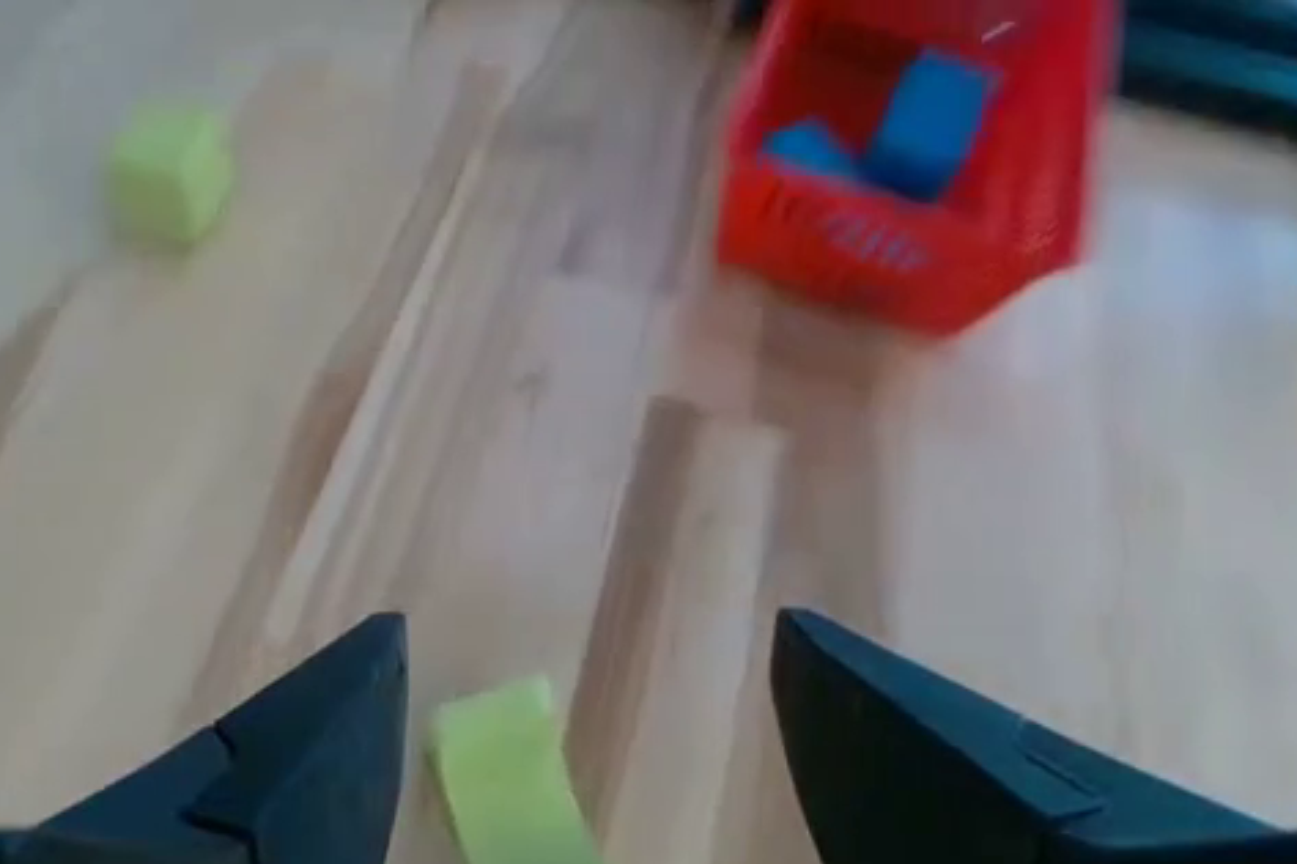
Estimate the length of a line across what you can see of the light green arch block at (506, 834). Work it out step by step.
True span ≈ 3.0 cm
Opposite edges: (462, 849), (579, 810)
Span in the image = √((579 - 462)² + (849 - 810)²) = 123 px
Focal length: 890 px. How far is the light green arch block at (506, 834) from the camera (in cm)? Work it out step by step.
Distance = focal length · true span / span in the image = 890 · 3.0 / 123 = 21.7 cm
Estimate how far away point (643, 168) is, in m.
0.342
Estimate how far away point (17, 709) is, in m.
0.228
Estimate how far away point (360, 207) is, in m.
0.319
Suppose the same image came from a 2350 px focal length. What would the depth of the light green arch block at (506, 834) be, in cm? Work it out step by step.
Distance = focal length · true span / span in the image = 2350 · 3.0 / 123 = 57.3 cm
